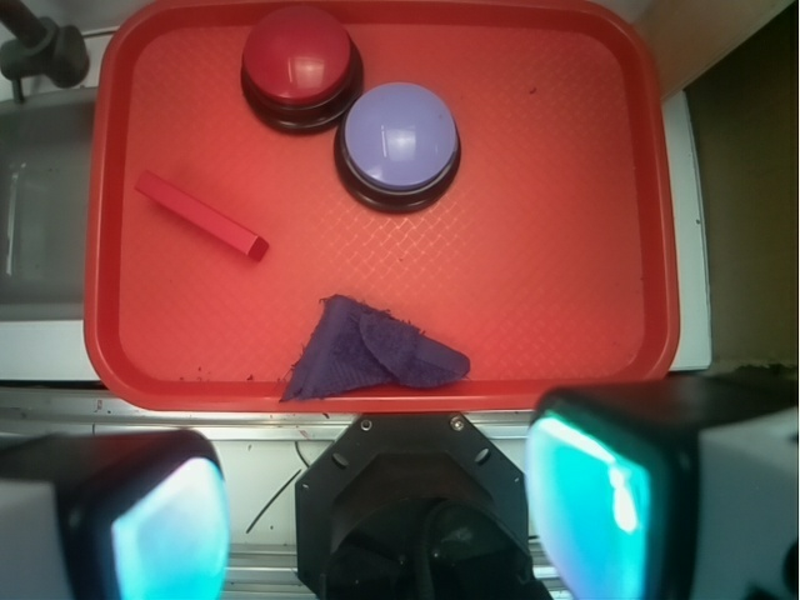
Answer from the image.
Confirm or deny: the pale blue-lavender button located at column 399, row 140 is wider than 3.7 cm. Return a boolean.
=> True
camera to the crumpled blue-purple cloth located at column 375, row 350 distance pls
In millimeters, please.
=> ~262 mm
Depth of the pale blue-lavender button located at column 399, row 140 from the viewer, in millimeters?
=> ~253 mm
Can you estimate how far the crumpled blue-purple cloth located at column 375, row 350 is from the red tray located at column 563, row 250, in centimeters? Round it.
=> ~15 cm
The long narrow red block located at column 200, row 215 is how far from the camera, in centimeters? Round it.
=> ~26 cm
